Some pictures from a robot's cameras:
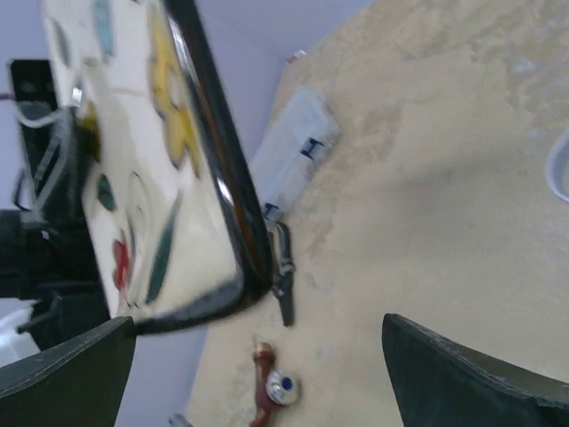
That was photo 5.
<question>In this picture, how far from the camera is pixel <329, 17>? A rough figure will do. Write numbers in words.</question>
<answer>twenty-nine inches</answer>
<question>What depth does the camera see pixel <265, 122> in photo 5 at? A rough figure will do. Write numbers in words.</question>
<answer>thirty-four inches</answer>
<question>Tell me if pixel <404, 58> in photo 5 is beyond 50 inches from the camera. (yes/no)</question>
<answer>no</answer>
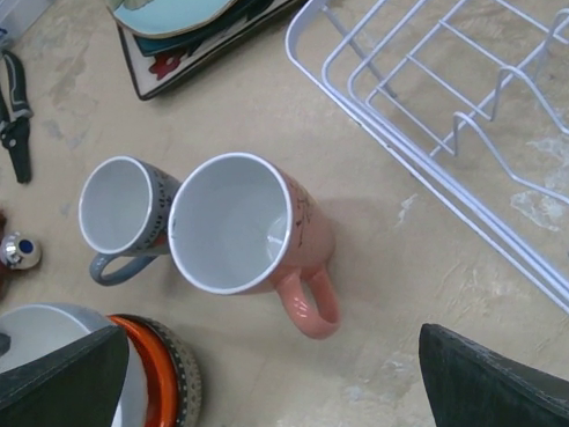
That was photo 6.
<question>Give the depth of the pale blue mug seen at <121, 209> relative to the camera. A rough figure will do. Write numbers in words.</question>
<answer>fifteen inches</answer>
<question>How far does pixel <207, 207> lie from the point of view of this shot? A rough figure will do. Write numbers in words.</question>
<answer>twelve inches</answer>
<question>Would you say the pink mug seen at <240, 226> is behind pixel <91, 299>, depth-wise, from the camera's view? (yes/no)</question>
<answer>no</answer>
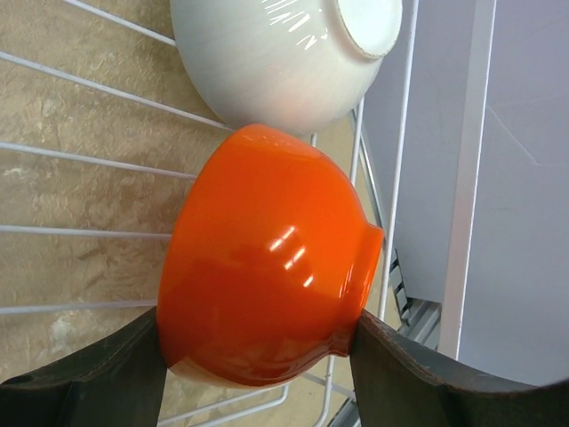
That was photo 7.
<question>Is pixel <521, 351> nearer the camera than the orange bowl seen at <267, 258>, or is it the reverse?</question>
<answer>the orange bowl seen at <267, 258></answer>
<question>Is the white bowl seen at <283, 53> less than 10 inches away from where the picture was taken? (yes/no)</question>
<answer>yes</answer>
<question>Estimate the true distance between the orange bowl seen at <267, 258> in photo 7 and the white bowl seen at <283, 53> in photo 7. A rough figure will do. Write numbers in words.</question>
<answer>four inches</answer>
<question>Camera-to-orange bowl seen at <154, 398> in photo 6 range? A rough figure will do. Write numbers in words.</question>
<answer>thirteen inches</answer>
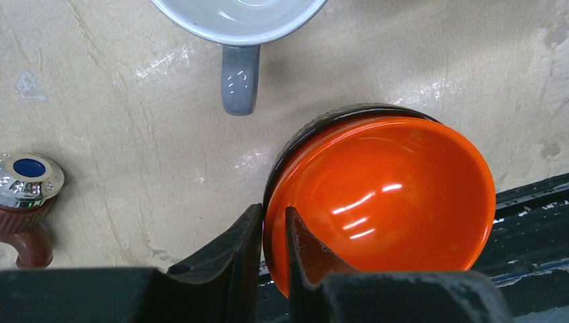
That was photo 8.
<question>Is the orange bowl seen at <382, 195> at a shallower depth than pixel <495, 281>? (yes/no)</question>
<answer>yes</answer>
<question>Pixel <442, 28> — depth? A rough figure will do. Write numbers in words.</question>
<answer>seven inches</answer>
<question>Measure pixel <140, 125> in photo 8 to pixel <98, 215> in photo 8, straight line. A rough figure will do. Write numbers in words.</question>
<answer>three inches</answer>
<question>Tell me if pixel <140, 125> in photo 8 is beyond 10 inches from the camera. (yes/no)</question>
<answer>no</answer>
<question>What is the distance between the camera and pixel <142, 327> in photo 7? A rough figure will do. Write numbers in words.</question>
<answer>four inches</answer>
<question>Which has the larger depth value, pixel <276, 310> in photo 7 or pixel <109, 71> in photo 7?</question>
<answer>pixel <109, 71> in photo 7</answer>
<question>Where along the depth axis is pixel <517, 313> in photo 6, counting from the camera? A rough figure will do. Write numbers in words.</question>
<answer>twelve inches</answer>
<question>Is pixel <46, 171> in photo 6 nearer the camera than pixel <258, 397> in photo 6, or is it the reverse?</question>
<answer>pixel <258, 397> in photo 6</answer>
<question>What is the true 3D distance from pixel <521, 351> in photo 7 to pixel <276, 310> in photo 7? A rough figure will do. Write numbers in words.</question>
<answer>fifteen inches</answer>
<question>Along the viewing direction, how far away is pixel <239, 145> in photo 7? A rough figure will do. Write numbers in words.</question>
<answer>five inches</answer>
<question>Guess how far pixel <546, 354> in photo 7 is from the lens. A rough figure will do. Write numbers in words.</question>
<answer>fifteen inches</answer>
